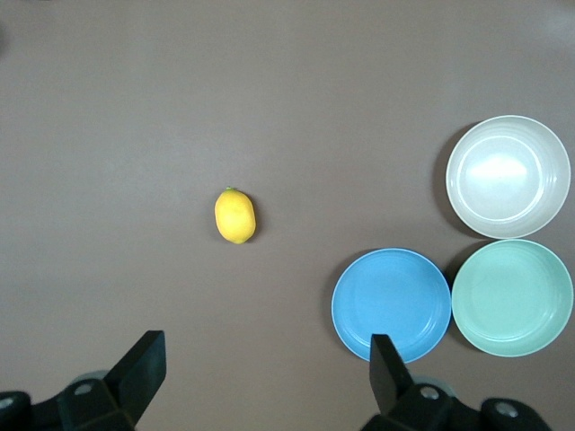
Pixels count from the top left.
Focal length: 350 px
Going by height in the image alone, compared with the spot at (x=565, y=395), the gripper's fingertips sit higher.
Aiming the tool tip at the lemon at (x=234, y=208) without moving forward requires 75 mm to the left and 46 mm up.
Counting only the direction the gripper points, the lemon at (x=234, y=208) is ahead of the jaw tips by 373 mm.
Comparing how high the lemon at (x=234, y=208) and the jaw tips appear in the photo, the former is higher.
